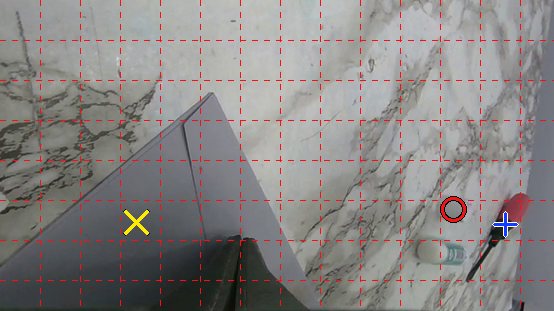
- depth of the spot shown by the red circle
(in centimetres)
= 30.5
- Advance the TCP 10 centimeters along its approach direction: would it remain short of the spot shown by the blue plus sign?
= yes
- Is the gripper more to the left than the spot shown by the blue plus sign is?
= yes
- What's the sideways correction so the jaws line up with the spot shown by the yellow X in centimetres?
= left: 3.2
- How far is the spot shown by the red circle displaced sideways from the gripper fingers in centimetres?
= right: 16.5
